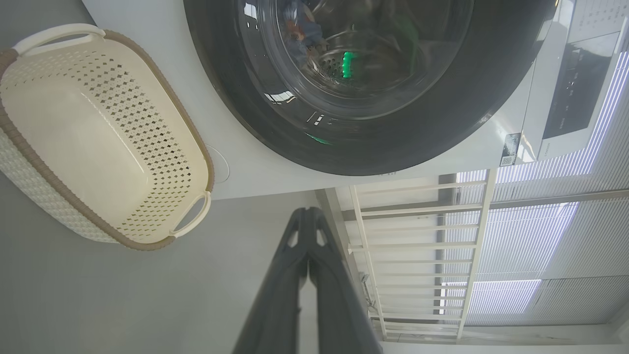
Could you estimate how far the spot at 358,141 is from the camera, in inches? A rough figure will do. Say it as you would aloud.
Sixteen inches
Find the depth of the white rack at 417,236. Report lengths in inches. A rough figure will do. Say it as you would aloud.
Sixty-seven inches
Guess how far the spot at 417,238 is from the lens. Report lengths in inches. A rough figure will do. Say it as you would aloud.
Sixty-seven inches
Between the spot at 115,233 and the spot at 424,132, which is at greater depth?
The spot at 424,132
